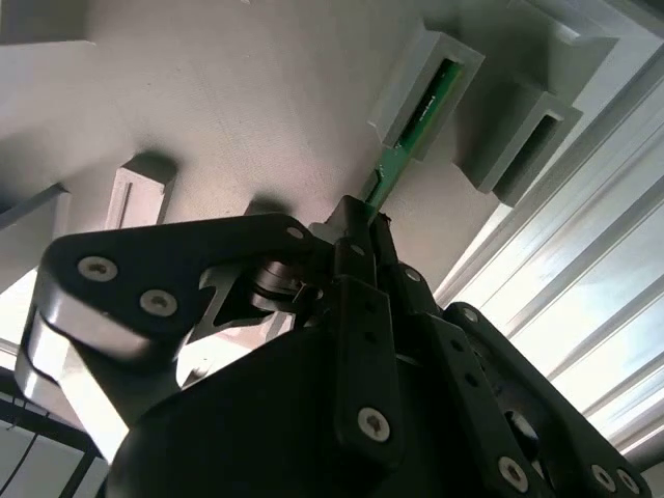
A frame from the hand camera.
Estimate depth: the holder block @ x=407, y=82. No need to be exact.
13 centimeters.

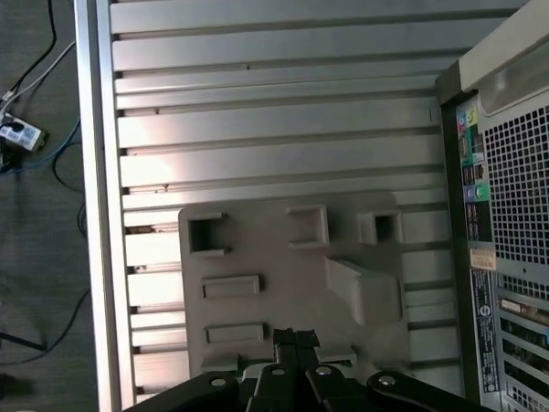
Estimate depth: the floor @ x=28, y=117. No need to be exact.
118 centimeters.

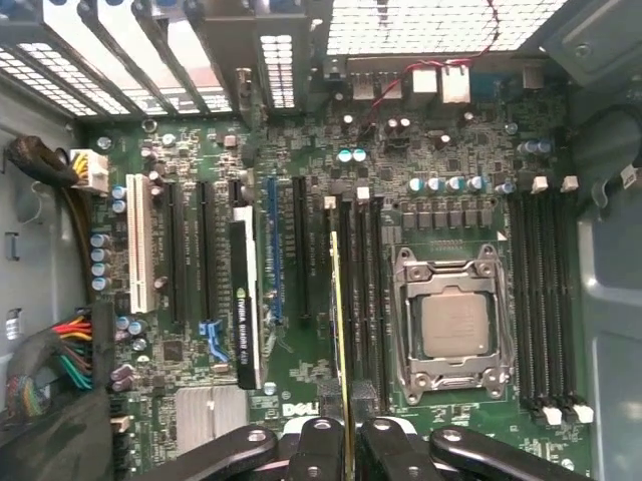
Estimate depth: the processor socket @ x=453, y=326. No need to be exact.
26 centimeters.

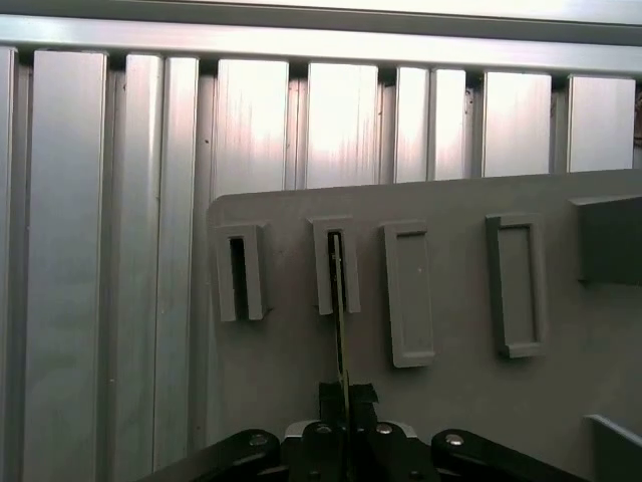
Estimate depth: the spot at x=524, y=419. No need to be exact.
17 centimeters.

